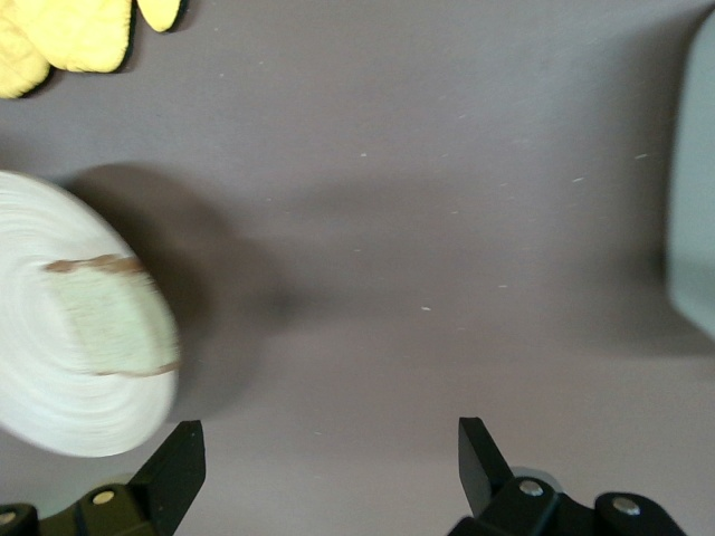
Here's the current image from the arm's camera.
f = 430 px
- Which has the larger distance to the camera, the plate @ (x=45, y=380) or the surface at (x=547, y=258)? Return JSON.
- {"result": "plate @ (x=45, y=380)"}
- What's the z-distance of the surface at (x=504, y=415) from the camera, in cm? Return JSON.
- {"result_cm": 42.7}
- How far would I have to move to get from the surface at (x=514, y=32) to the surface at (x=340, y=279) in a straight line, in cm? Return JSON.
- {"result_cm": 25.3}
- How far from the camera would you say the surface at (x=113, y=154) is, in cm? Return JSON.
- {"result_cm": 42.5}
